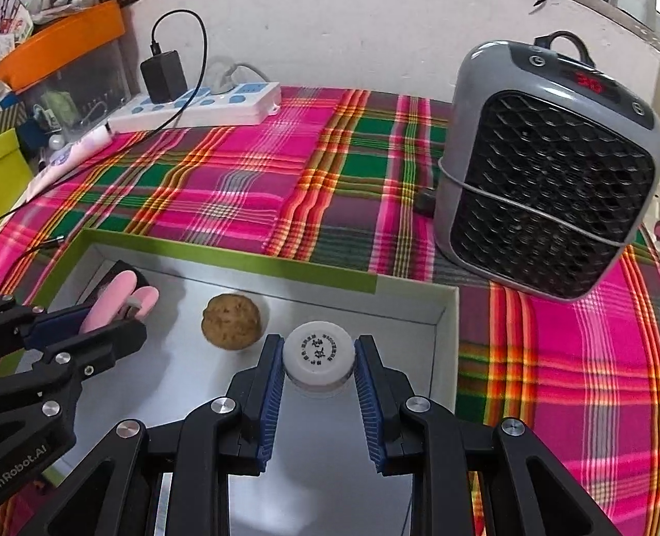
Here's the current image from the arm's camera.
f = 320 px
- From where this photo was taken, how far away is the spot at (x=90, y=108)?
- It's 37.4 cm away.
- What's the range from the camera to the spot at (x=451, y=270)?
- Approximately 18.0 cm.
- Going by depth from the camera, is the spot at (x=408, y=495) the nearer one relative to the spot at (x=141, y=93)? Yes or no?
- yes
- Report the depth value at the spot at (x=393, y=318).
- Approximately 16.2 cm.
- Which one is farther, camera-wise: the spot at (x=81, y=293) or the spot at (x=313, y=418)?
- The spot at (x=81, y=293) sits farther back.
